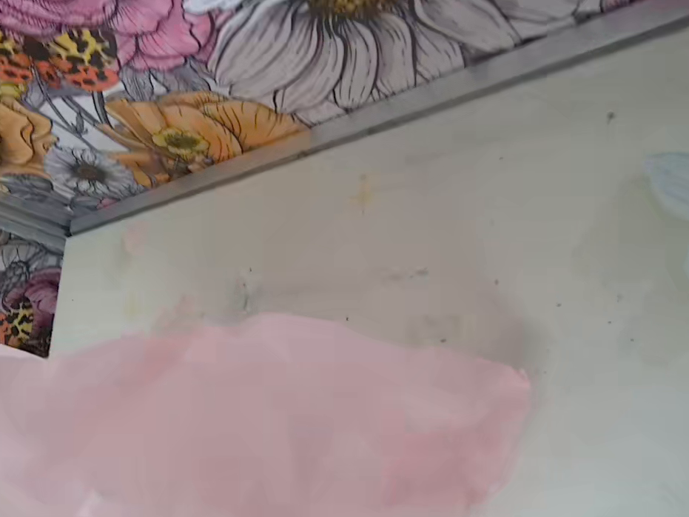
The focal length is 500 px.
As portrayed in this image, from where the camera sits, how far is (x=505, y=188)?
0.40 m

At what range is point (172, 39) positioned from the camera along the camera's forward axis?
411 millimetres

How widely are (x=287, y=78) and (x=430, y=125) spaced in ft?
0.43

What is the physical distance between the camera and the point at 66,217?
0.75 metres

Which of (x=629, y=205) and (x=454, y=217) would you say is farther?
(x=454, y=217)

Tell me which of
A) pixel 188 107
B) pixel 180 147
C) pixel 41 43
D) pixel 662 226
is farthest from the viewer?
pixel 180 147

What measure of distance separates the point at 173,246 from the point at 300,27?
0.931 ft

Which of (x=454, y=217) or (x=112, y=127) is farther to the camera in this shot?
(x=112, y=127)

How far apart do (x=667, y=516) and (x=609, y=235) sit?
0.15 metres

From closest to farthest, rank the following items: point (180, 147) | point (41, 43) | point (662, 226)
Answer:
point (662, 226) < point (41, 43) < point (180, 147)

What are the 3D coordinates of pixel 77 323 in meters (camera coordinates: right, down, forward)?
(-0.385, 0.087, 0.647)

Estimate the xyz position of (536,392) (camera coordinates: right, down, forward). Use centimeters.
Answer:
(11.8, 8.3, 35.3)

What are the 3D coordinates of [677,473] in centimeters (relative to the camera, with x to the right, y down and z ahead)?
(17.3, 11.1, 31.0)

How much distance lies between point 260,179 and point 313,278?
13.3cm

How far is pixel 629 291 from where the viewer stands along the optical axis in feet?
1.14

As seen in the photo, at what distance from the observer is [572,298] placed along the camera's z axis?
0.36 meters

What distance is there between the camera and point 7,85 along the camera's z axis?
0.45 m

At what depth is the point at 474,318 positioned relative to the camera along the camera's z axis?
38.4 centimetres

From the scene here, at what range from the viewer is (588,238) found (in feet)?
1.20

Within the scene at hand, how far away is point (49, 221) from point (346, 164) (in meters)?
0.55

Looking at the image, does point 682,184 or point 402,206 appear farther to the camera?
point 402,206

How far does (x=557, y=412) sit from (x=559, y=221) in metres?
0.12

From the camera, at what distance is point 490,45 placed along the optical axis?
1.466 feet
